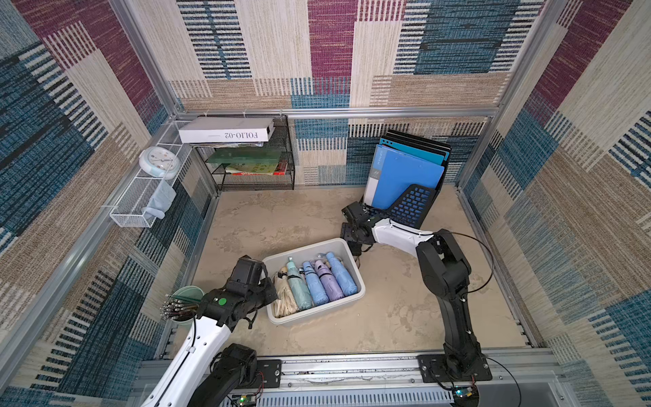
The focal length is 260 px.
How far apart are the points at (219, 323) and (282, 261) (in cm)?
37.3
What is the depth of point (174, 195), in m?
0.753
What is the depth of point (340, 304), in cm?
74.5
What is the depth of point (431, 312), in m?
0.861
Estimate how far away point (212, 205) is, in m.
1.229
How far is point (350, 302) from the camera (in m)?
0.750
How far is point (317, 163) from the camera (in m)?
1.173
